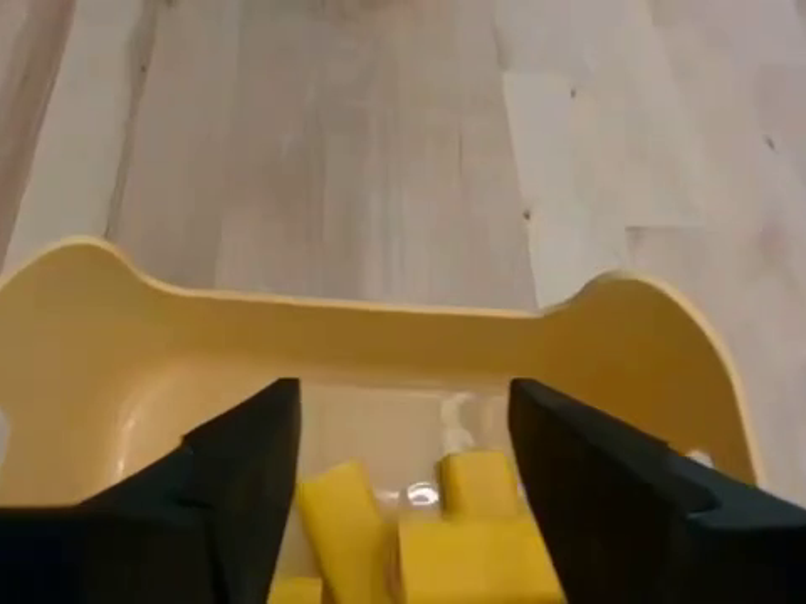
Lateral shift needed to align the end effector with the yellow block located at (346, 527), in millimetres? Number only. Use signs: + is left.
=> 14
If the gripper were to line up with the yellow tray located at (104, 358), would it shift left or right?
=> left
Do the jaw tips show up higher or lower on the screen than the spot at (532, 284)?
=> lower
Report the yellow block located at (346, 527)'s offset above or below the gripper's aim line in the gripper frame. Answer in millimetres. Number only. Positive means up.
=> -75
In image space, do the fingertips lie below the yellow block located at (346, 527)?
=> no
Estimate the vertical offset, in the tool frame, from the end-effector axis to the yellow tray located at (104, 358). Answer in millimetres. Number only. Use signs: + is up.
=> -26
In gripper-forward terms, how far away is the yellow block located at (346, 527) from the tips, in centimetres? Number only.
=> 4.4
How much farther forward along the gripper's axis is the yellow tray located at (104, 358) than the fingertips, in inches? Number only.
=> 2.8
